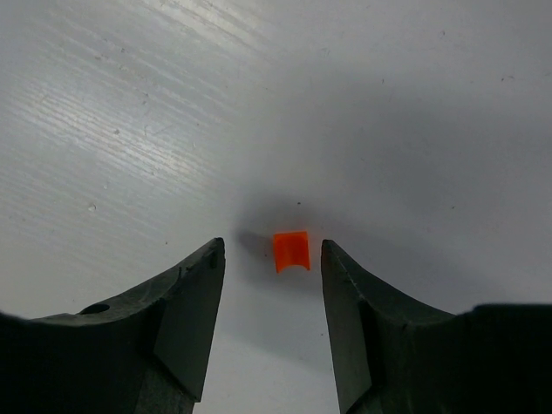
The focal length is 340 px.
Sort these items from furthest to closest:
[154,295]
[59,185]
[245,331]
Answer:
[245,331] > [59,185] > [154,295]

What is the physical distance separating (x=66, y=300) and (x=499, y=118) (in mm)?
224

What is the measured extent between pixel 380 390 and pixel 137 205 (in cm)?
13.3

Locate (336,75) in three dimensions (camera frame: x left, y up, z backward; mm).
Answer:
(-24, 53, -136)

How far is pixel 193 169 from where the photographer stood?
15.3 cm

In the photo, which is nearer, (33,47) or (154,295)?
(154,295)

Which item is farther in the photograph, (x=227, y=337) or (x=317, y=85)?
(x=227, y=337)

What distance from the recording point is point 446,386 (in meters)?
0.040

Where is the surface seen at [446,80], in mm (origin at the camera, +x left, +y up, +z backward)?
(-68, 51, -135)

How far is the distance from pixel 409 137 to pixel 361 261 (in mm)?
62

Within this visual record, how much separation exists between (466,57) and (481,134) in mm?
32

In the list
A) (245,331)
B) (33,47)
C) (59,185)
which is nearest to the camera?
(33,47)

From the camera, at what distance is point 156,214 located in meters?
0.161

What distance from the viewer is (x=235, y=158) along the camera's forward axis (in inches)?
5.90

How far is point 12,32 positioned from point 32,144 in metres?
0.044

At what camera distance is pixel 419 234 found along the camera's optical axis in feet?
0.521

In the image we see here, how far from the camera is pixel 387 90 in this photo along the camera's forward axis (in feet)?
0.450

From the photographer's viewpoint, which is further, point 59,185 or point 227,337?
point 227,337

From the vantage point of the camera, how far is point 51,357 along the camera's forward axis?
0.046 metres

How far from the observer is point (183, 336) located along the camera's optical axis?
92 mm

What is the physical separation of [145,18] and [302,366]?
0.183 meters

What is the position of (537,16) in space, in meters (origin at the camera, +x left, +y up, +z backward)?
(-0.099, 0.072, -0.126)

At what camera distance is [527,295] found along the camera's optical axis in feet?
0.551
